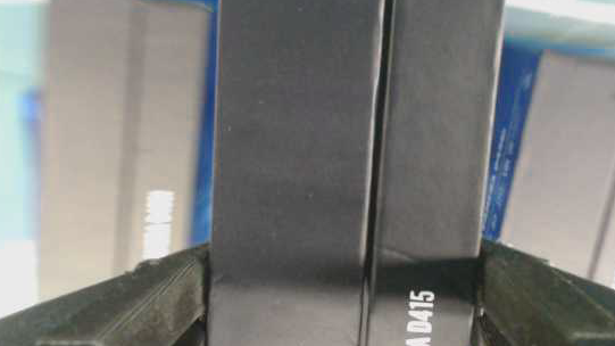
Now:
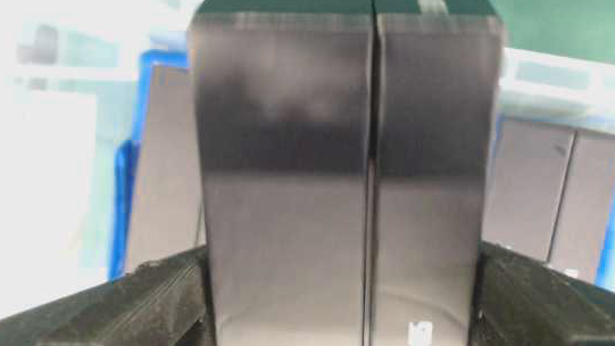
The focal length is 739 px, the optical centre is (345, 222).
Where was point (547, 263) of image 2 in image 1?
[596, 252]
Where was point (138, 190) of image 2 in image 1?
[41, 154]
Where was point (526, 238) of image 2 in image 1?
[569, 220]
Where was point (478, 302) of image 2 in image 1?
on the gripper
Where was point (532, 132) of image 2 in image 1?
[583, 74]
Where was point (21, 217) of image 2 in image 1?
out of view
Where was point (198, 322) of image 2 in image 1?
on the gripper
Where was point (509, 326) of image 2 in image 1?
on the gripper
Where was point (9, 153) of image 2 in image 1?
out of view
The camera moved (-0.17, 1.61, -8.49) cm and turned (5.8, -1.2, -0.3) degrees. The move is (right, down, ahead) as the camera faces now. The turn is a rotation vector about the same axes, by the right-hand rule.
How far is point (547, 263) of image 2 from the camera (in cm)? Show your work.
In image 1: (596, 252)
Lens distortion: small
With the camera's turn undone = (596, 252) rotated by (-5.8, 1.2, 0.3) degrees = (616, 329)
Disparity in x = 616 - 547 = 69 px
Pixels from centre = 616 - 345 = 271 px
Depth = (focal length * move right - pixels from centre * move ahead) / disparity = (739 * (-0.17) - 271 * (-8.49)) / 69 = (-125.63 - (-2300.79)) / 69 = 2175.16 / 69 = 31.5 cm
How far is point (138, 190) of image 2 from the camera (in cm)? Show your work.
In image 1: (41, 154)
Lens distortion: small
With the camera's turn undone = (41, 154) rotated by (-5.8, 1.2, 0.3) degrees = (60, 228)
Disparity in x = 60 - 138 = -78 px
Pixels from centre = 60 - 345 = -285 px
Depth = (focal length * move right - pixels from centre * move ahead) / disparity = (739 * (-0.17) - (-285) * (-8.49)) / (-78) = (-125.63 - 2419.65) / (-78) = -2545.28 / (-78) = 32.6 cm
